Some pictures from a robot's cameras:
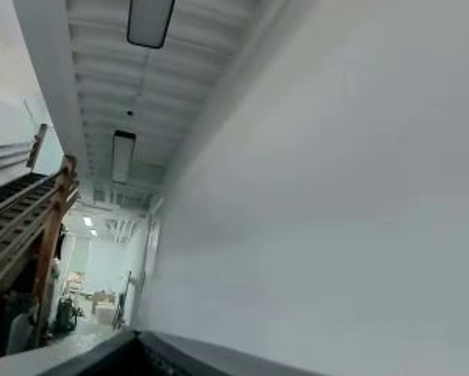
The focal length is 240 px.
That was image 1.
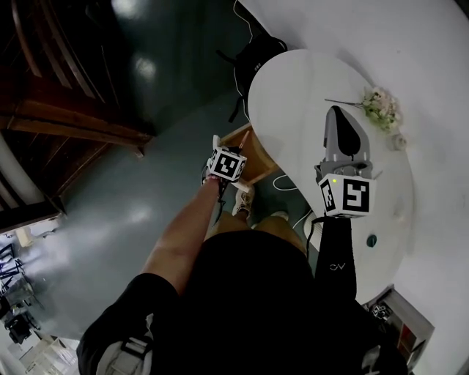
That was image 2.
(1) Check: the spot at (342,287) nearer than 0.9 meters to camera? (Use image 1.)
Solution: yes
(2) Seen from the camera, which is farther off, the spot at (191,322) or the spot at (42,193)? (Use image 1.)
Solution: Of the spot at (191,322) and the spot at (42,193), the one with the larger depth is the spot at (42,193).
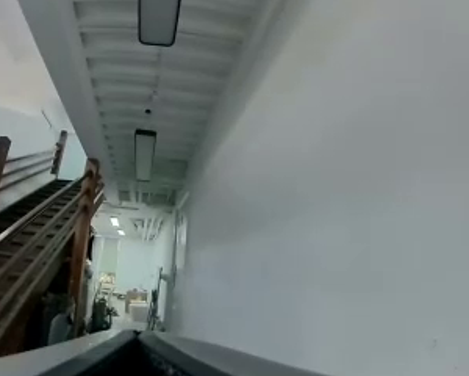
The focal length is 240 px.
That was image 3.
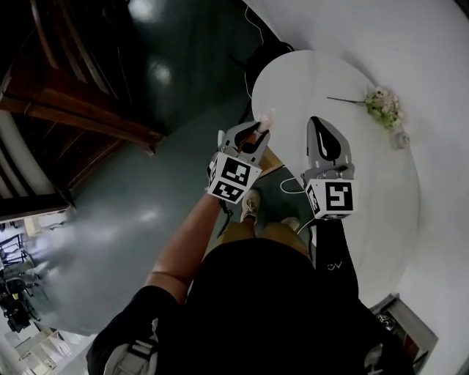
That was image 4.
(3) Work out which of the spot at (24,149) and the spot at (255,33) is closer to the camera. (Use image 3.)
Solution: Checking the spot at (24,149) against the spot at (255,33), the one with less depth is the spot at (255,33).
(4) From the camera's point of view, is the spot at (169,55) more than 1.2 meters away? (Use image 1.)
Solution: yes
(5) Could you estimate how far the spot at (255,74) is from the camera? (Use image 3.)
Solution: From where the picture was taken, the spot at (255,74) is about 1.37 meters away.
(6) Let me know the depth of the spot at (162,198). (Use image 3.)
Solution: The z-distance from the camera to the spot at (162,198) is 3.75 meters.
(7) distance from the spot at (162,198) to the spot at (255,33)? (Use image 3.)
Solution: Measured point to point, the spot at (162,198) and the spot at (255,33) are 2.94 meters apart.
